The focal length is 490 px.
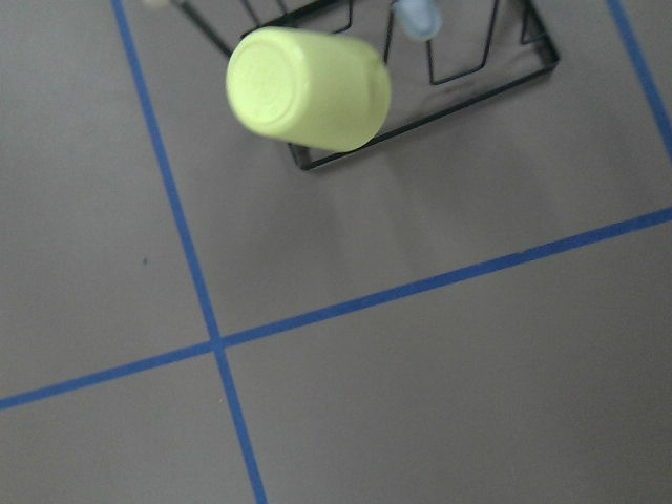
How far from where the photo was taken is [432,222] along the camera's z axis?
397 millimetres

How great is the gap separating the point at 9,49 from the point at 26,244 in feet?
0.605

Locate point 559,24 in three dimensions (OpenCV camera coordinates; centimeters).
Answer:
(17.2, -17.7, 37.5)

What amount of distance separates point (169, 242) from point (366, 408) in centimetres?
22.5

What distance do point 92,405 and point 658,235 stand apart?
49.8cm

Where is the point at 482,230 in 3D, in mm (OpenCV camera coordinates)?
(117, -19, 389)

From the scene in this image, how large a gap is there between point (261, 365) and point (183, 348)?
0.243ft

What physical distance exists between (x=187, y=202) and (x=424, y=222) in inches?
8.15

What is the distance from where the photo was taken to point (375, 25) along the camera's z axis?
15.53 inches

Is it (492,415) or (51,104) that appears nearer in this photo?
(492,415)

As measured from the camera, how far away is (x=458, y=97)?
0.384m

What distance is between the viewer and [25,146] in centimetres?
45.6

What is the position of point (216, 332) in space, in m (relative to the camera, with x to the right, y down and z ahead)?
(-0.104, 0.068, 0.424)

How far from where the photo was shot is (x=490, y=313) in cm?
38.9

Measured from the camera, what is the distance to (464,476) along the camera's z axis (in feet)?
1.306

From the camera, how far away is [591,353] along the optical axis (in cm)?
37.7

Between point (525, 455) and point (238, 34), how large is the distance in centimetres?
42.3

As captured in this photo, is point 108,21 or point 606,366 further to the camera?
point 108,21

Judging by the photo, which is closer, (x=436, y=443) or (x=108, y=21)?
(x=436, y=443)

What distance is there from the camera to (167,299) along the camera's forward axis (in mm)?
436

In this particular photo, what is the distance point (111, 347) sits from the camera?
0.446m
